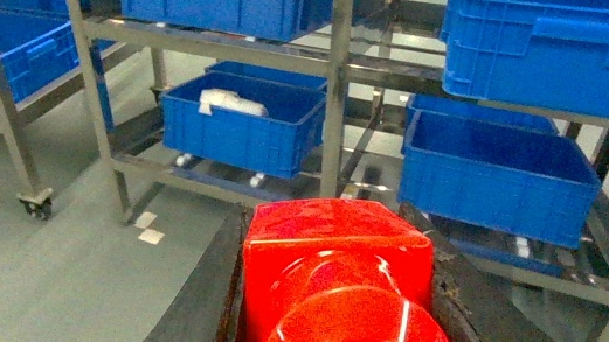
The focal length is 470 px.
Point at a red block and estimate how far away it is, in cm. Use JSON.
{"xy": [341, 292], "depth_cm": 6.9}
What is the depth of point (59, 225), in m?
1.495
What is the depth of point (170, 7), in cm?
110.4
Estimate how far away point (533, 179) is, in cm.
106.0
